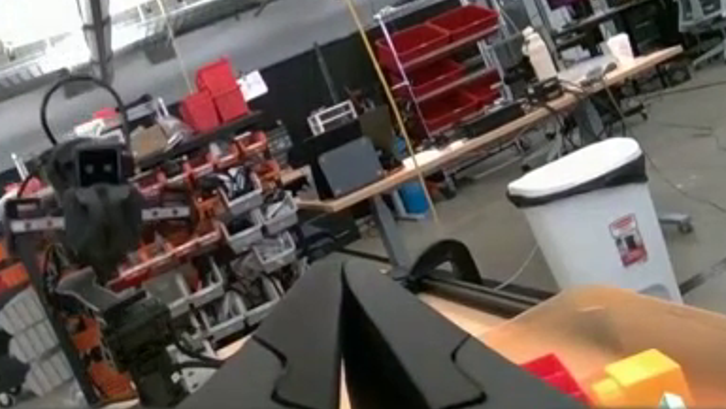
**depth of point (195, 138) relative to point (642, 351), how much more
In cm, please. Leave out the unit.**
186

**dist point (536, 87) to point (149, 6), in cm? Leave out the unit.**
297

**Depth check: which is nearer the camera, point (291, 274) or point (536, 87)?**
point (291, 274)

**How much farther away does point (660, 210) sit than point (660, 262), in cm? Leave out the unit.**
99

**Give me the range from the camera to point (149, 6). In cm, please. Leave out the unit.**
440

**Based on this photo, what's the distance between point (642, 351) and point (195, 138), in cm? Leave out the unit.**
208

